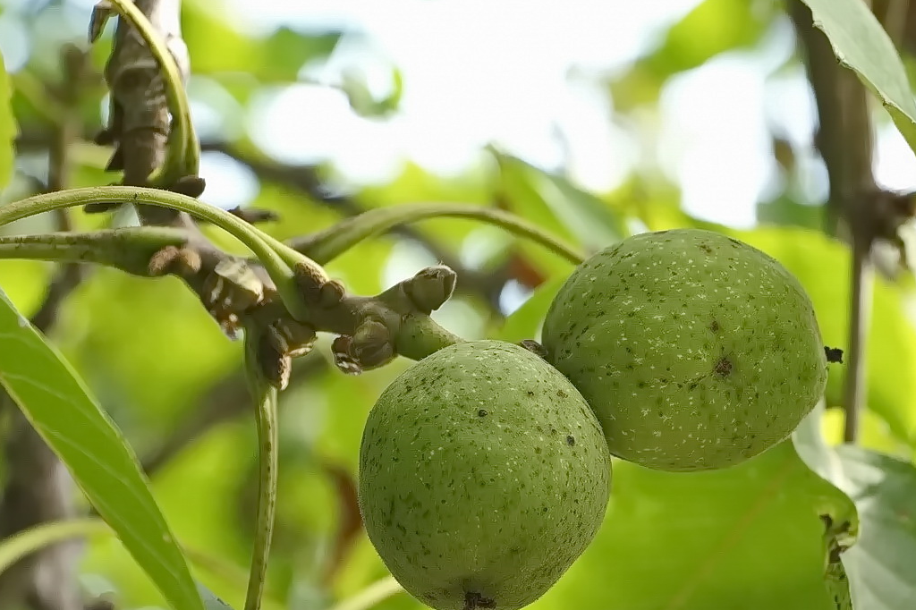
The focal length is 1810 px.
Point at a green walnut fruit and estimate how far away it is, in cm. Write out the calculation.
Location: (689, 349)
Endpoints: (551, 306), (824, 391)
Size in pixels = √((824 - 551)² + (391 - 306)²) = 286 px
Actual size ≈ 4.8 cm
Depth = focal length × actual size / size in pixels = 1810 × 4.8 / 286 = 30.4 cm
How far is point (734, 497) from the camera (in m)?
0.373
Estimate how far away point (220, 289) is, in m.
0.308
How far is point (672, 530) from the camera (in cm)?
37.7
